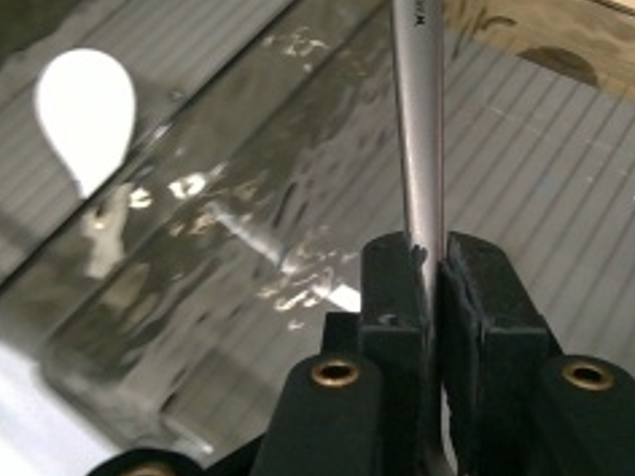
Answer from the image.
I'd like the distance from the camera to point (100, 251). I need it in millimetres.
190 millimetres.
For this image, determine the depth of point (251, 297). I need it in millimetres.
236 millimetres.
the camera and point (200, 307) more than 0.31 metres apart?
No.
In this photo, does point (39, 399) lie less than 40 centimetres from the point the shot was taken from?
Yes.
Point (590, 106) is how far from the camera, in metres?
0.264 metres.
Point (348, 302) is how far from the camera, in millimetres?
231 millimetres.
